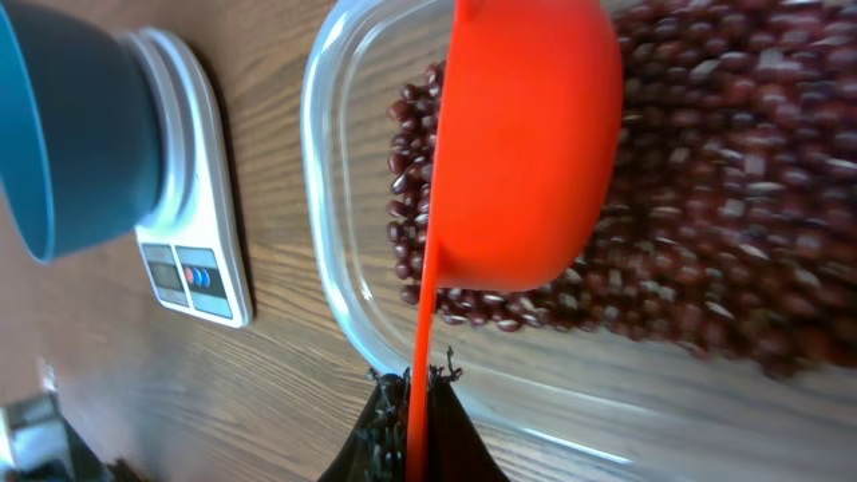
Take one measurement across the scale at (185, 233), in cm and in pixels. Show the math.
True size ≈ 21.3 cm
Edge pixels: (154, 30), (201, 318)
Size in the image = √((201 - 154)² + (318 - 30)²) = 292 px
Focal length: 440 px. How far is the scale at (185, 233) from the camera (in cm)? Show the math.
Distance from the camera = focal length × true size / size in the image = 440 × 21.3 / 292 = 32.1 cm
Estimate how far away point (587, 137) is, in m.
0.09
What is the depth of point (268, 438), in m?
0.34
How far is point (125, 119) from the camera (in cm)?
25.4
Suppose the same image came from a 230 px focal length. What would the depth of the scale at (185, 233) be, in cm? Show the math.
Distance from the camera = focal length × true size / size in the image = 230 × 21.3 / 292 = 16.8 cm
